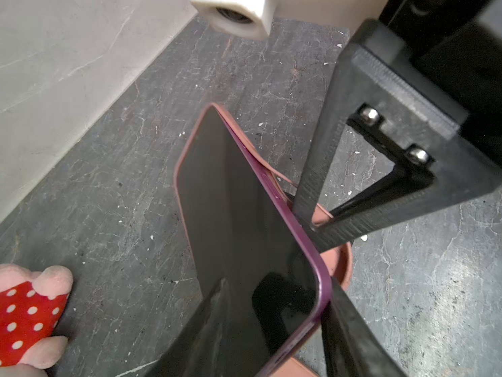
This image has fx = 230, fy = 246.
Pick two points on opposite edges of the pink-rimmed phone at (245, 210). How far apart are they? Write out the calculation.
Actual size ≈ 13.6 cm
Edges: (217, 106), (286, 359)
Size in the image = √((286 - 217)² + (359 - 106)²) = 262 px
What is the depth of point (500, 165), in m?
0.072
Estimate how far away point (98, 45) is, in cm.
46.4
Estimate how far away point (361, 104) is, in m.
0.082
